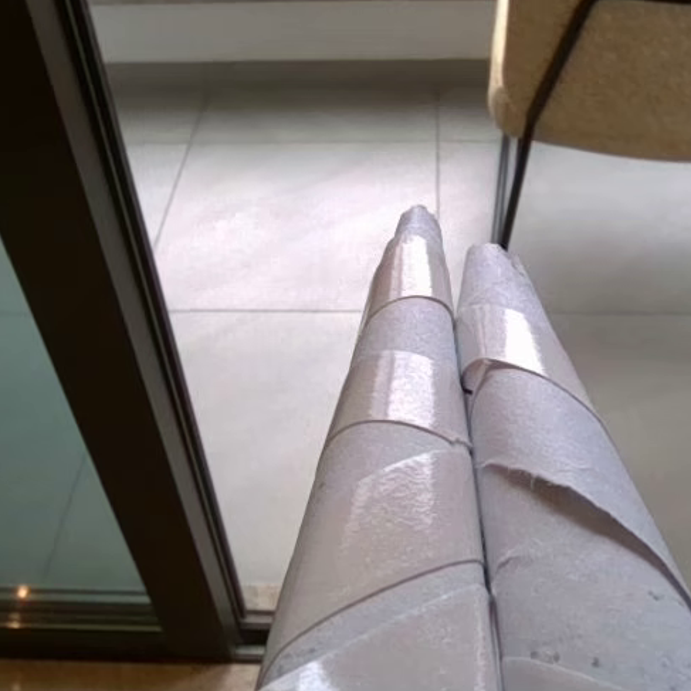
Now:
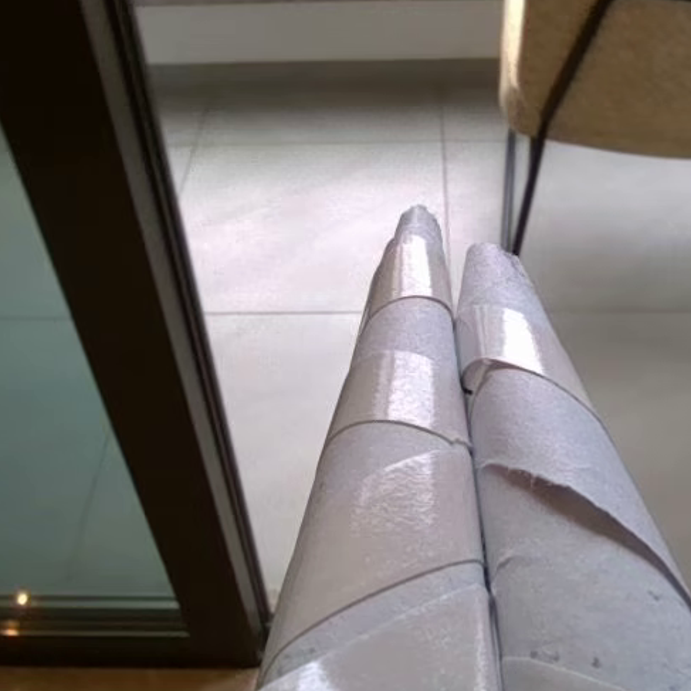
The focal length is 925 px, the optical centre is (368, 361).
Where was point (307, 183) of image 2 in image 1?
[300, 182]
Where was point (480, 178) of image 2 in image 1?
[472, 178]
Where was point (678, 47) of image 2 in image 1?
[662, 49]
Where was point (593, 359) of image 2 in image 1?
[579, 361]
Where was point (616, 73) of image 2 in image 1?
[601, 74]
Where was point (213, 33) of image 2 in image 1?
[211, 31]
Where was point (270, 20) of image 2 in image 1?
[267, 19]
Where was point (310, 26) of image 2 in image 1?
[307, 25]
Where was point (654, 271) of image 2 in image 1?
[644, 274]
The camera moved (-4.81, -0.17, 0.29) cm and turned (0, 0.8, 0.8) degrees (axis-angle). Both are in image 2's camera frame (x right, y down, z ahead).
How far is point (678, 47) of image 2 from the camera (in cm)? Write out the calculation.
Same point in image 1: (662, 49)
Lens distortion: small
Without the rotation = (662, 49) rotated by (0, -0.8, -0.8) degrees = (643, 46)
Disparity in x = 643 − 678 = -35 px
Pixels from centre = 643 − 368 = 275 px
Depth = (focal length × move right − pixels from centre × move ahead) / disparity = (925 × (-4.81) − 275 × 0.29) / (-35) = (-4449.25 − 79.75) / (-35) = -4529 / (-35) = 129.4 cm
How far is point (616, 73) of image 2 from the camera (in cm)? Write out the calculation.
Same point in image 1: (601, 74)
Lens distortion: small
Without the rotation = (601, 74) rotated by (0, -0.8, -0.8) degrees = (583, 72)
Disparity in x = 583 − 616 = -33 px
Pixels from centre = 583 − 368 = 215 px
Depth = (focal length × move right − pixels from centre × move ahead) / disparity = (925 × (-4.81) − 215 × 0.29) / (-33) = (-4449.25 − 62.35) / (-33) = -4511.6 / (-33) = 136.7 cm
